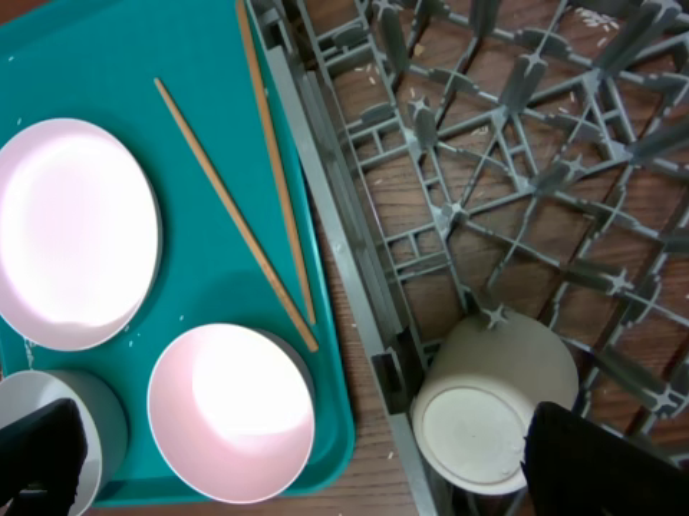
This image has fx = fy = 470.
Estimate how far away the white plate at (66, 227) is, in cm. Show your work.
Physical size ≈ 18.6 cm
Edge pixels: (66, 119), (66, 350)
Size in pixels = 350 - 119 = 231 px
Depth = focal length × physical size / size in pixels = 470 × 18.6 / 231 = 37.8 cm
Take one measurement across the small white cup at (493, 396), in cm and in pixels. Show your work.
Physical size ≈ 8.7 cm
Edge pixels: (446, 477), (538, 322)
Size in pixels = √((538 - 446)² + (477 - 322)²) = 180 px
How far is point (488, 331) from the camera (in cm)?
23.2
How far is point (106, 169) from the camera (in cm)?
37.6
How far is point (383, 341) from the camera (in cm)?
22.2
